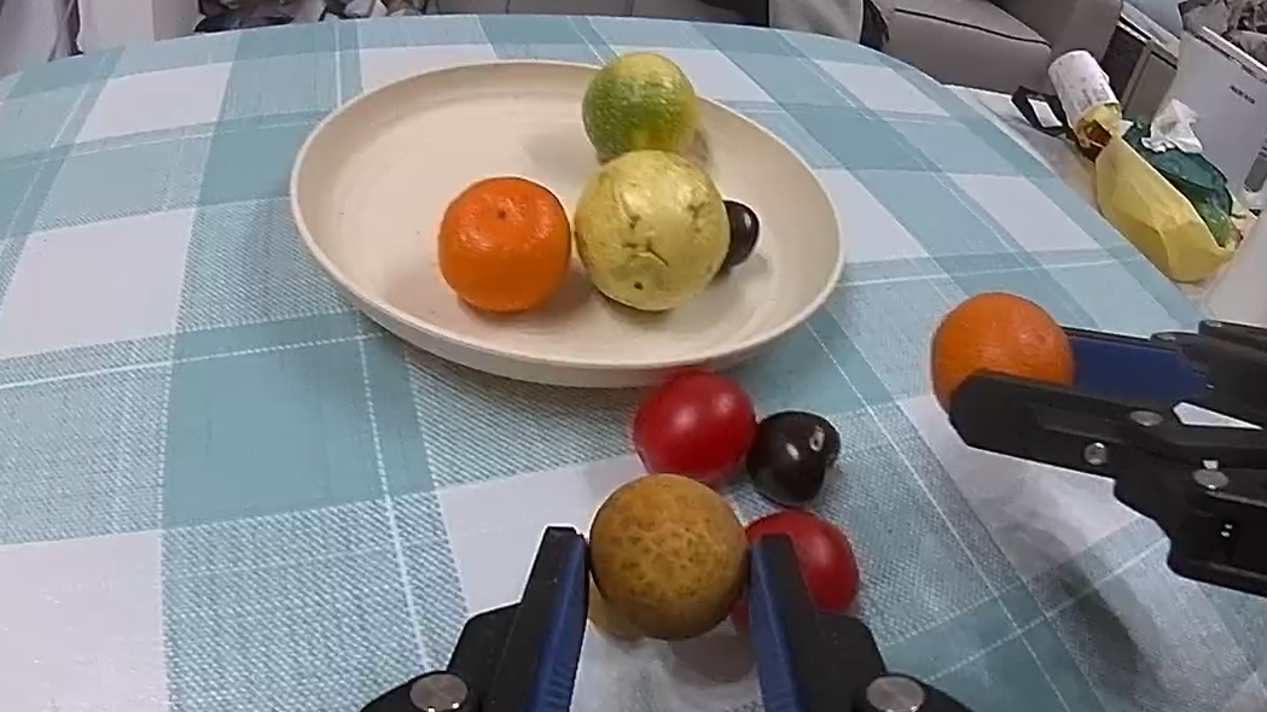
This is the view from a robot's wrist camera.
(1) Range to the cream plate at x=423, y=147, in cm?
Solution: approx. 28.6 cm
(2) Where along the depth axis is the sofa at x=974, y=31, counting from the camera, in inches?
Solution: approx. 48.0 in
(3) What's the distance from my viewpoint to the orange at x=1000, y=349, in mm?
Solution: approx. 170 mm
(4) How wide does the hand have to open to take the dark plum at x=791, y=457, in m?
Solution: approx. 0.022 m
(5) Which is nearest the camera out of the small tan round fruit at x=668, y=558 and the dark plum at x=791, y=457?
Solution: the small tan round fruit
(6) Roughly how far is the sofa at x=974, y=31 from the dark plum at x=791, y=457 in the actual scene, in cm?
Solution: approx. 132.9 cm
